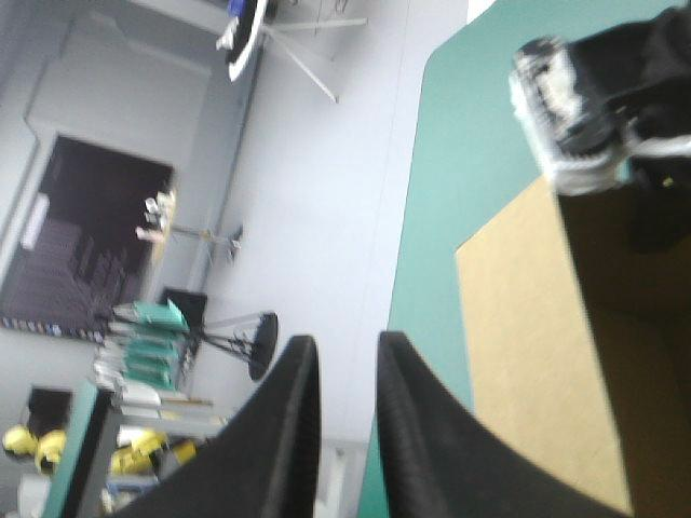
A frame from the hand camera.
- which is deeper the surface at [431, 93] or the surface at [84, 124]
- The surface at [84, 124] is further.
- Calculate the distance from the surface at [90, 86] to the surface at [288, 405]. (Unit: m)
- The distance is about 7.0 meters.
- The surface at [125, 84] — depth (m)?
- About 6.4 meters from the camera.
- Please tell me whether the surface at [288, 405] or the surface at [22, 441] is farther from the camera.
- the surface at [22, 441]
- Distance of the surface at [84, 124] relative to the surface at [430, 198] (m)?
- Estimated: 6.3 meters.
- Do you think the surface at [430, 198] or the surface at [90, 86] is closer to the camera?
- Pretty sure it's the surface at [430, 198].
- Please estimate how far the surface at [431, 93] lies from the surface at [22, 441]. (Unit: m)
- It's about 4.0 meters.
